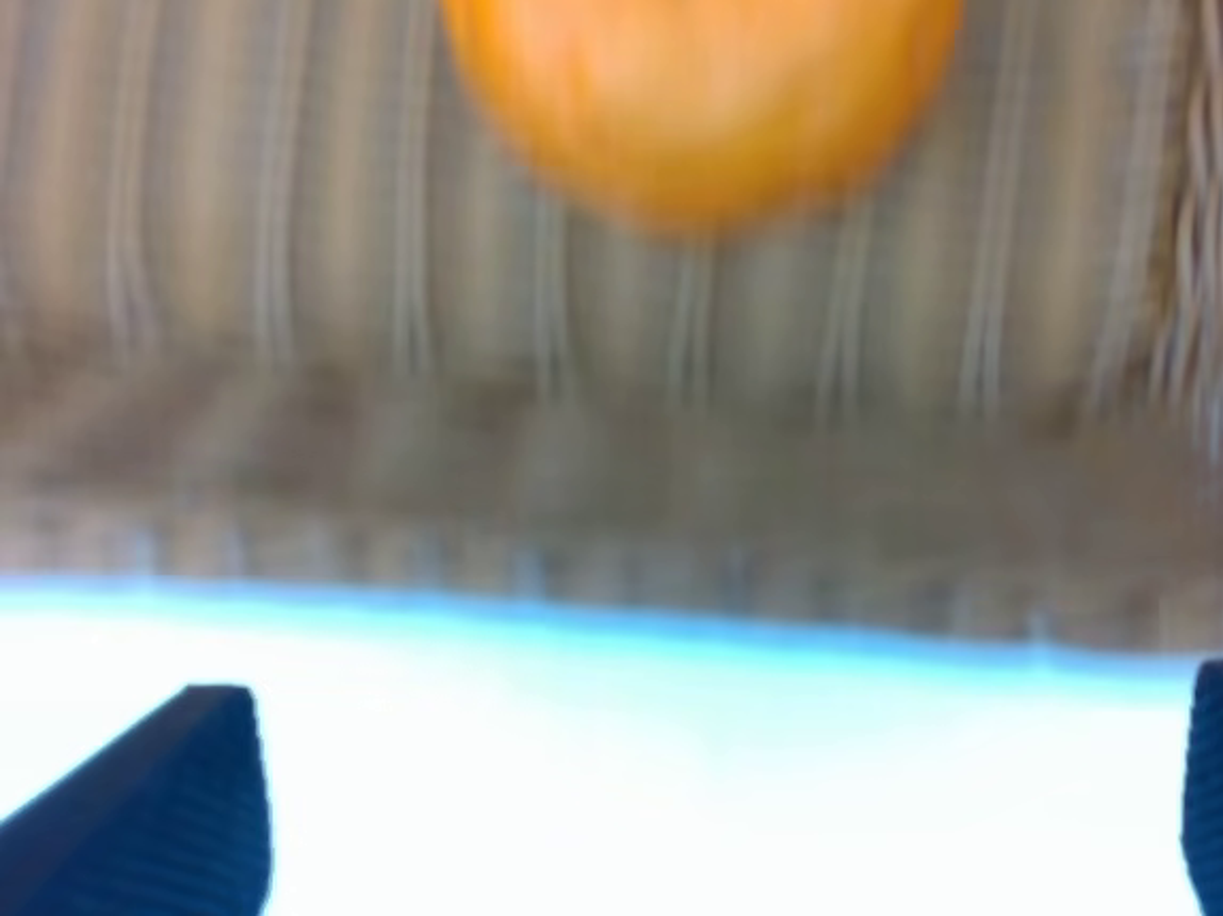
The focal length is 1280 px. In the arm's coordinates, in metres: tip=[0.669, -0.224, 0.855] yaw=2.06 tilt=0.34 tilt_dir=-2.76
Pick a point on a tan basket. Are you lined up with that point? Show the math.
Tan basket: pixel (1030, 395)
Where the gripper would land: (694, 613)
Gap right in the image ≈ 0.069 m
Gap up in the image ≈ 0.027 m
Image right, in the arm's axes = (cos(yaw), sin(yaw)) = (cos(2.06), sin(2.06)) = (-0.470, 0.883)
Image up, in the arm's axes = (-sin(yaw), cos(yaw)) = (-0.883, -0.470)
Move = gap right * image right + gap up * image up = 0.069 * (-0.470, 0.883) + 0.027 * (-0.883, -0.470) = (-0.056, 0.048) m
Goal = tip + move = (0.669, -0.224) + (-0.056, 0.048) = (0.613, -0.176) m
Length of the move = sqrt((-0.056)^2 + 0.048^2) = 0.074 m
Lined up (within 0.02 m)? 0.074 >= 0.02, so no
